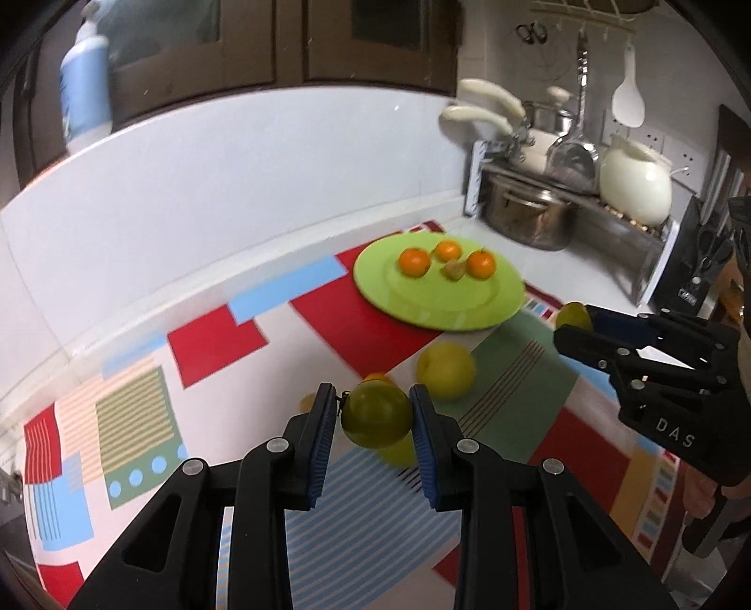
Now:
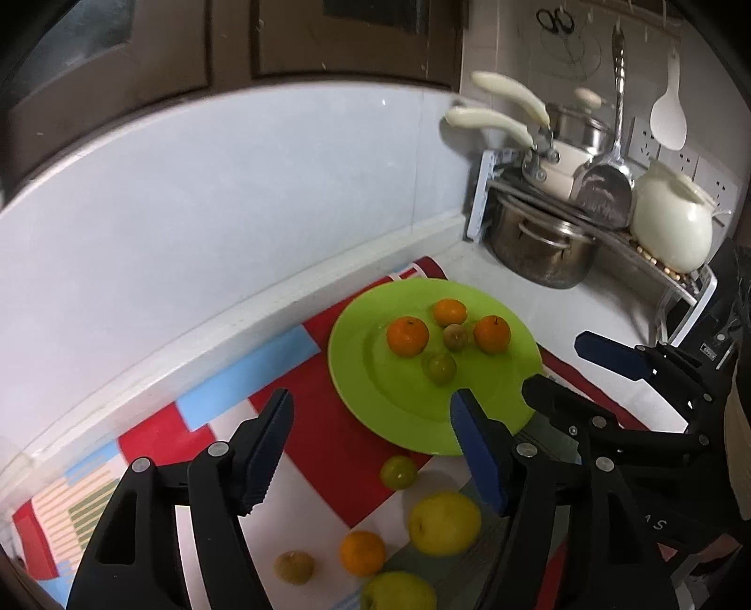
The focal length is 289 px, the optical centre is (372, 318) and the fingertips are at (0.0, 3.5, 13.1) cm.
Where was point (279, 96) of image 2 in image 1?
[323, 94]
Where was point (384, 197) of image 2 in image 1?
[397, 173]
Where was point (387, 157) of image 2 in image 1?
[399, 145]
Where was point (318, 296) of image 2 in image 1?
[346, 237]
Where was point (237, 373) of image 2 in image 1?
[282, 284]
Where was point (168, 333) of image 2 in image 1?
[229, 248]
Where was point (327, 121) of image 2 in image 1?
[357, 114]
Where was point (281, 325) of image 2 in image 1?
[317, 255]
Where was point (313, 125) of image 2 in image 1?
[347, 116]
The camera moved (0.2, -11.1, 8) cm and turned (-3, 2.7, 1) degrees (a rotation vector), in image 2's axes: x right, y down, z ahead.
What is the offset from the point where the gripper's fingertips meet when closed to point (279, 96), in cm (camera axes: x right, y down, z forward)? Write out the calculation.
In image 1: (323, 94)
Lens distortion: too large to triangulate
Depth ≈ 16.9 cm
Right of the camera ≈ -7.3 cm
Down from the camera ≈ -17.5 cm
Offset = (right, down, depth) − fingertips = (-7.3, -17.5, 16.9) − (0.0, 3.5, 13.1) = (-7.3, -21.0, 3.8) cm
Between the fingers? no
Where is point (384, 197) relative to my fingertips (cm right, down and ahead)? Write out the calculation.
In image 1: (397, 173)
Lens distortion: too large to triangulate
Depth ≈ 31.8 cm
Right of the camera ≈ 1.5 cm
Down from the camera ≈ -14.2 cm
Offset = (right, down, depth) − fingertips = (1.5, -14.2, 31.8) − (0.0, 3.5, 13.1) = (1.5, -17.7, 18.7) cm
Between the fingers? no
